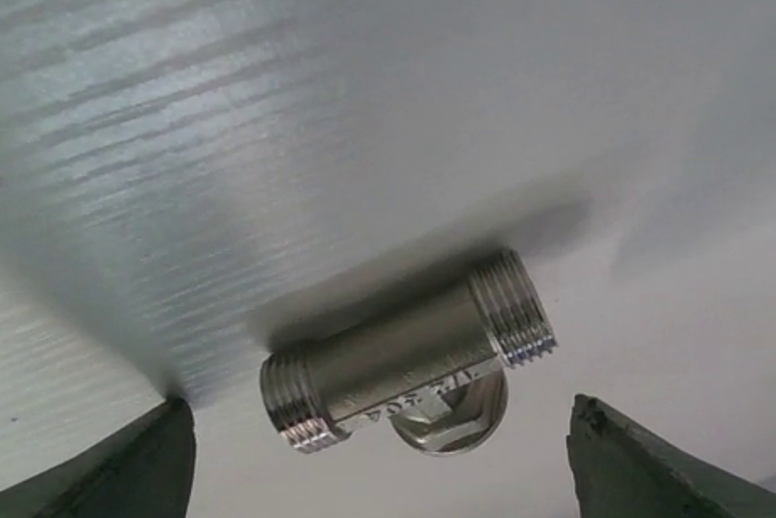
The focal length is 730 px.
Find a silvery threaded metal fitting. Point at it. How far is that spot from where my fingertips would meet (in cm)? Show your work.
Where the fingertips would meet: at (379, 409), depth ≈ 14.9 cm
Silvery threaded metal fitting: at (406, 369), depth ≈ 12.9 cm
Ahead = object depth − fingertip depth = 12.9 − 14.9 = -2.0 cm
Right of the fingertips ≈ 0.5 cm
Down from the fingertips ≈ -0.9 cm
Straight-line distance = √(ahead² + right² + down²) = √((-2.0)² + 0.5² + (-0.9)²) = 2.2 cm
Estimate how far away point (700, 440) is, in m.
0.421
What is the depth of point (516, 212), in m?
0.122
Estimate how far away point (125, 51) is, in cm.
7.0
